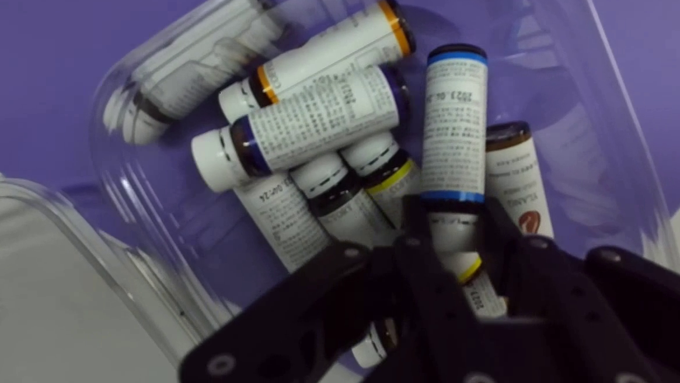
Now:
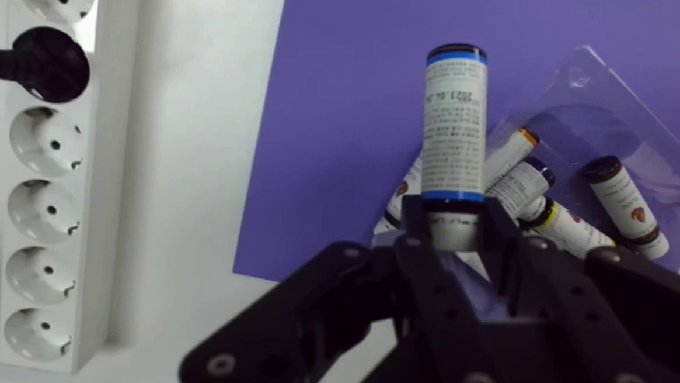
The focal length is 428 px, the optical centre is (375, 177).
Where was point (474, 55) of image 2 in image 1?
moved
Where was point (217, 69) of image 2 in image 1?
out of view
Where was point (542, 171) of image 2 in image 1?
[394, 86]
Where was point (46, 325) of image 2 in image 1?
out of view
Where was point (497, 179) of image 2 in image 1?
[323, 79]
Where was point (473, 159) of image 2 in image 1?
moved
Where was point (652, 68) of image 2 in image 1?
[622, 9]
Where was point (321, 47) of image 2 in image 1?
out of view
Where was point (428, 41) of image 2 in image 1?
out of view
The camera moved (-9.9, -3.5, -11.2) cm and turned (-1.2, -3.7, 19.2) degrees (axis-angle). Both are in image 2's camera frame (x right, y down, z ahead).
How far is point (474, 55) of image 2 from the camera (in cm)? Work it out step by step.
In image 1: it moved, so can't triangulate
Estimated depth: about 16.5 cm
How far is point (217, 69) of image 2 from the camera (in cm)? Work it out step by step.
In image 1: out of view, so can't triangulate
Estimated depth: about 27.2 cm
